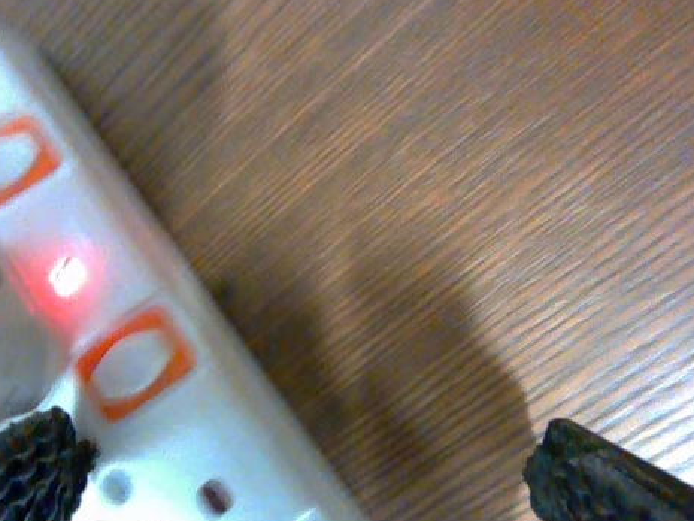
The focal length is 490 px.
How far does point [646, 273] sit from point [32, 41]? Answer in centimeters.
17
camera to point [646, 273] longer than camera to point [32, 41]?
no
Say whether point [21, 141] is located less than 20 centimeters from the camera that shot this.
yes
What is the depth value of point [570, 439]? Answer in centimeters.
9
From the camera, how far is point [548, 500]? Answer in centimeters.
9
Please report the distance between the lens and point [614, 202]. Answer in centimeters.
10
